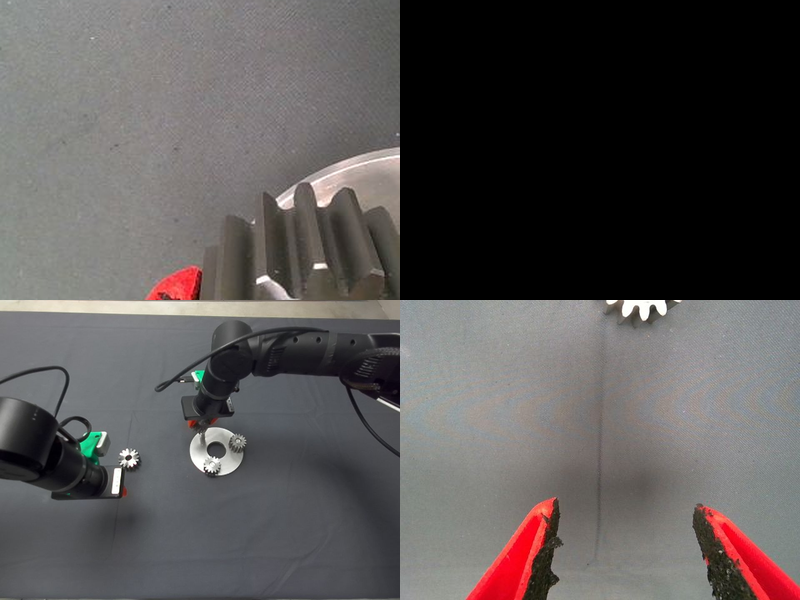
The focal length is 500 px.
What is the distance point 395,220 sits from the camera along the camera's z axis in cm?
14.1

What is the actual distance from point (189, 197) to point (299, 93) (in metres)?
0.05

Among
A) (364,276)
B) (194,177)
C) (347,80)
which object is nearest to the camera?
(364,276)

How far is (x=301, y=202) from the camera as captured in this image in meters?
0.09

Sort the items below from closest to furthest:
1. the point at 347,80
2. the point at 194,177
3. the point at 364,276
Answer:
the point at 364,276 → the point at 347,80 → the point at 194,177

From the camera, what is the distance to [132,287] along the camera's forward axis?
18.1 centimetres

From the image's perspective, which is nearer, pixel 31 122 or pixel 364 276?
pixel 364 276

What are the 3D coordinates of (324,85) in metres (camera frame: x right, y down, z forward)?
(0.037, -0.019, 0.143)

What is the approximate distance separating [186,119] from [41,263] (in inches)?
3.15

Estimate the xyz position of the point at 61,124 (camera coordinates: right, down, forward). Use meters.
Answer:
(-0.045, -0.008, 0.171)

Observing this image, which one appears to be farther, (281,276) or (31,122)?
(31,122)

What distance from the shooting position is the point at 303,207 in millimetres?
87

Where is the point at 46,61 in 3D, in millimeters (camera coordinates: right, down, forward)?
(-48, -28, 166)

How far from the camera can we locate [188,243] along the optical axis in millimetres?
170

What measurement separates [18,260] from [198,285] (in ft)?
0.41

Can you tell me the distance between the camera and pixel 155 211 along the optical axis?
0.558ft

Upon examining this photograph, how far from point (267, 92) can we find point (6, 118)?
0.292 ft

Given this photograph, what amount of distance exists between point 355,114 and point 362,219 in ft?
0.21

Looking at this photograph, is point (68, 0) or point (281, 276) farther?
point (68, 0)

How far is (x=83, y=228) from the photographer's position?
18.0 centimetres

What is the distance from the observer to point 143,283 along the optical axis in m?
0.18

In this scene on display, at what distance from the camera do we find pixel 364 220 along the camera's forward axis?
91mm
